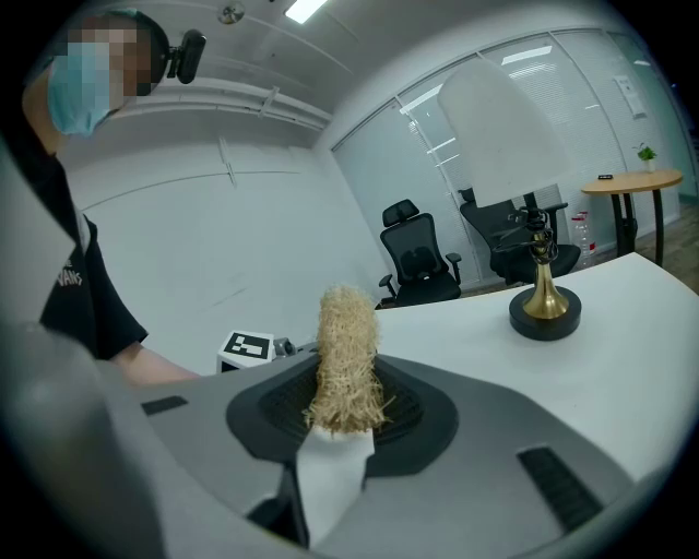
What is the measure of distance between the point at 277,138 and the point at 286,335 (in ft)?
7.892

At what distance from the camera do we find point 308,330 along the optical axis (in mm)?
1494

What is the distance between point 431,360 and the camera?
25.0cm

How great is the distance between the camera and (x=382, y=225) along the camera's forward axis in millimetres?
2071

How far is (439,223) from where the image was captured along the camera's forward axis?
1685mm

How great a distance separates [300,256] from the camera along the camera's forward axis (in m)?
1.629

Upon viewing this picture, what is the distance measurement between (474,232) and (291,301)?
2002 mm

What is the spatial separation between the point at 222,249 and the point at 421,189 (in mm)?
2044

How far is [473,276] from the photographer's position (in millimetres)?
1660

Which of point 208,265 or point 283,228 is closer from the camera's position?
point 208,265

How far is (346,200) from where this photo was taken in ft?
7.112

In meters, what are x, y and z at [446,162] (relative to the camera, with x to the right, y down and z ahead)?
(1.026, -1.180, 1.372)

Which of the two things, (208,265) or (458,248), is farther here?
(458,248)

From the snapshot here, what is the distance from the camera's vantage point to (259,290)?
1.267 meters

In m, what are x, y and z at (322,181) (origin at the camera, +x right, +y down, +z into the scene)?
(-0.350, -1.312, 2.124)

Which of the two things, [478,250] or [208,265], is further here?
[478,250]

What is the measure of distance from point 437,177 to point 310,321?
199.7 cm

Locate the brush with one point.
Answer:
[345, 367]
